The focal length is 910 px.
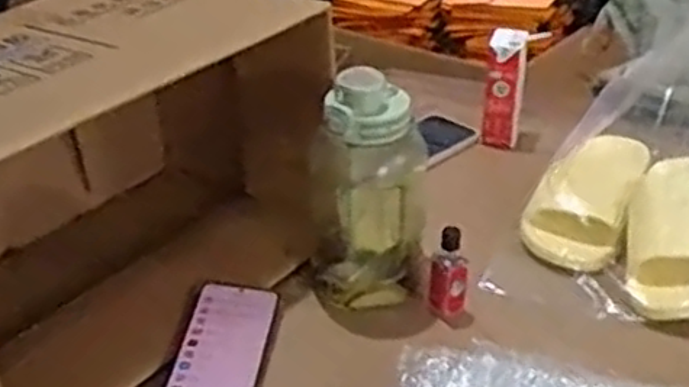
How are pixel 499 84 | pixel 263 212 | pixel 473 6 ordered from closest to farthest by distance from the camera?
pixel 263 212, pixel 499 84, pixel 473 6

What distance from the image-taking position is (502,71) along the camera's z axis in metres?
1.11

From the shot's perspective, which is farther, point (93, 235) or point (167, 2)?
point (93, 235)

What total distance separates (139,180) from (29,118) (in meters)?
0.40

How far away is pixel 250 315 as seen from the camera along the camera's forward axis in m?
0.83

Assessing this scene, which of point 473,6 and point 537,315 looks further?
point 473,6

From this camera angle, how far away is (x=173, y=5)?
0.86m

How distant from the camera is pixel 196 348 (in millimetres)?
781

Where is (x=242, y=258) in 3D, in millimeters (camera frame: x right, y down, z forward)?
(-109, 70, 969)

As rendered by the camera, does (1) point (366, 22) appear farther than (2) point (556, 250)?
Yes

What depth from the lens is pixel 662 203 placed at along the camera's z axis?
90.5 centimetres

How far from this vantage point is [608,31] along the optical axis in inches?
66.17

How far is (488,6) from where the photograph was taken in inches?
99.48

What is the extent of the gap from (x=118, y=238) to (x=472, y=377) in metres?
0.47

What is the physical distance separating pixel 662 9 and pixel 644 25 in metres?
0.04

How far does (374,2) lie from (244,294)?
1.92 m

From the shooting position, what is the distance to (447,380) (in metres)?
0.72

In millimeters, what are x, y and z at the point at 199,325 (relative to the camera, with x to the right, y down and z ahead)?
(-130, 119, 806)

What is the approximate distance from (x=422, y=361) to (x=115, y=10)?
44.7 centimetres

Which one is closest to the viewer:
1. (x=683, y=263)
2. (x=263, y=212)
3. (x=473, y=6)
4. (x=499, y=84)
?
(x=683, y=263)

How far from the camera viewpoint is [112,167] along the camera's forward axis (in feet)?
3.34

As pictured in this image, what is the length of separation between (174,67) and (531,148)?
0.57 m

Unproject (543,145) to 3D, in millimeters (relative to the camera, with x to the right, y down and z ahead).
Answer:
(252, -60, 1158)
